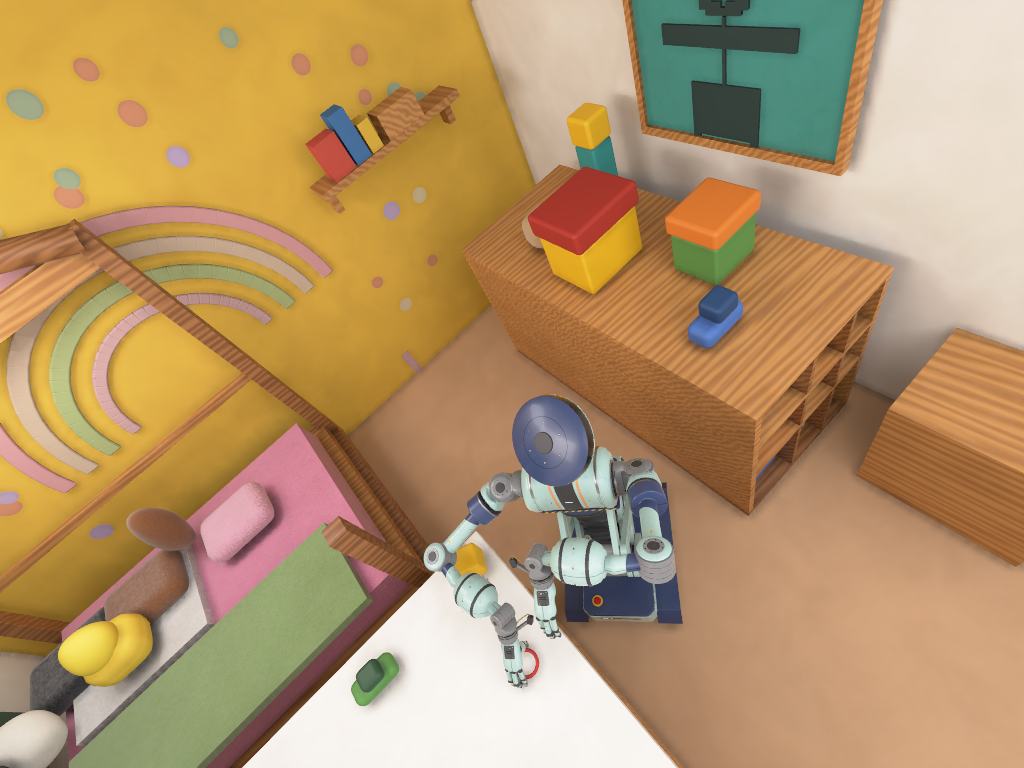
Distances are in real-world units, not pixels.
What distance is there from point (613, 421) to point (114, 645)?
266.1 cm

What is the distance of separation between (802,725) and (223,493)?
3.059 metres

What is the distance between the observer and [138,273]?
2.167 metres

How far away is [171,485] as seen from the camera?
2.954 metres

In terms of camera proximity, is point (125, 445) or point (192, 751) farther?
point (125, 445)

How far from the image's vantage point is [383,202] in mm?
2908

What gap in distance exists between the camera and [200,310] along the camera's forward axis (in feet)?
8.466

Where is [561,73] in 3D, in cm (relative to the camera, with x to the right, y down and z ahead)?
(25.6, -160.7, 253.6)

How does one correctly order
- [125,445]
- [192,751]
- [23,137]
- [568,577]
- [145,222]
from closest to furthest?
[568,577]
[23,137]
[192,751]
[145,222]
[125,445]

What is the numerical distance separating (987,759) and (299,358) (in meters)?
3.577

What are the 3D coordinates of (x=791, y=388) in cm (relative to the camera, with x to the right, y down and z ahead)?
(110.6, 1.8, 193.9)

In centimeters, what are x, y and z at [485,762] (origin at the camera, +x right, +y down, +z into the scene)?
(-8.3, 117.9, 152.7)

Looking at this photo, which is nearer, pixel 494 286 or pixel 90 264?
pixel 90 264

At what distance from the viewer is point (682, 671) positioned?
6.957 ft

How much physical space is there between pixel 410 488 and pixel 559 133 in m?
2.364

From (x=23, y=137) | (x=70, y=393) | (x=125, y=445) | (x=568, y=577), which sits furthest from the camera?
(x=125, y=445)

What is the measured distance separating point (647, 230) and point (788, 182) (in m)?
0.593

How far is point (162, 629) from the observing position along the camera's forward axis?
242.0 centimetres

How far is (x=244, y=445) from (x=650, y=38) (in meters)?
3.095

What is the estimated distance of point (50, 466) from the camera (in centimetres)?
250.3

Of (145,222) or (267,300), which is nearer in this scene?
(145,222)

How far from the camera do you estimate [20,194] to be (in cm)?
196.4

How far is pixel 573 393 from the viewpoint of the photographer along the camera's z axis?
3120mm
